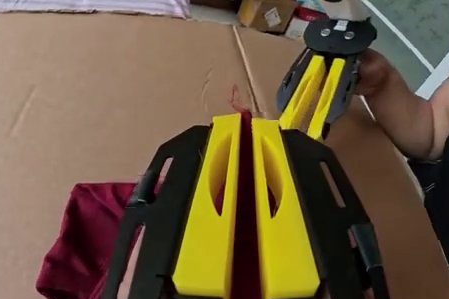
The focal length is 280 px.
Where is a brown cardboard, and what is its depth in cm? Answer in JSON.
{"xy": [265, 7], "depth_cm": 237.1}
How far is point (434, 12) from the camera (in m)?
1.623
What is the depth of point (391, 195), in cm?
51.0
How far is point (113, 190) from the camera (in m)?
0.346
